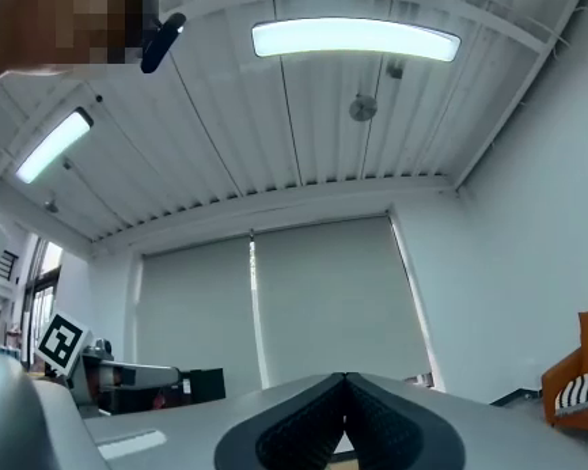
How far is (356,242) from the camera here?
7.699ft

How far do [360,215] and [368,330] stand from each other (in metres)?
1.423

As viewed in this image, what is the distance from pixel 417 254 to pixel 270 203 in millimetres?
1786

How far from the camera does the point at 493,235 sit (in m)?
1.670

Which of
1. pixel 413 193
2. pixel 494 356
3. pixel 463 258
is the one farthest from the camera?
pixel 413 193

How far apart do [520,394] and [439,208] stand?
247.6 centimetres

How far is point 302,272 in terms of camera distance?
2.298m

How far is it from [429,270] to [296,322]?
60.78 inches

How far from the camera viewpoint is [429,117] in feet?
5.499

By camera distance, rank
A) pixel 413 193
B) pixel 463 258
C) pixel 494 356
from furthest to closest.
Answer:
pixel 413 193 > pixel 463 258 > pixel 494 356

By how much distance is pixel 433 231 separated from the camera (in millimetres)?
2042

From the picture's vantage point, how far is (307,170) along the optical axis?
234.5 cm

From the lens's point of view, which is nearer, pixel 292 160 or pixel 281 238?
pixel 292 160

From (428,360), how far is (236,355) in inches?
80.89

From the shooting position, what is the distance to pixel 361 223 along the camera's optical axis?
2.465 metres

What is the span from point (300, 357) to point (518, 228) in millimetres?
2666

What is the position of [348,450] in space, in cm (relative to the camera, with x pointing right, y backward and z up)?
(36.4, -115.1, -187.4)

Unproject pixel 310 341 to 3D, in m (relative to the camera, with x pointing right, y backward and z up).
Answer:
(0.132, -1.901, -1.078)

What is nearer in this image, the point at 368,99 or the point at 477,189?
the point at 368,99

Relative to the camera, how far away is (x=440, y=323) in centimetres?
153.0

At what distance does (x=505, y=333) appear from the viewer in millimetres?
1263

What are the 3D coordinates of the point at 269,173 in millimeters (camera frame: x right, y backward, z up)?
(-283, -2360, 694)

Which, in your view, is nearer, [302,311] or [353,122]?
[353,122]
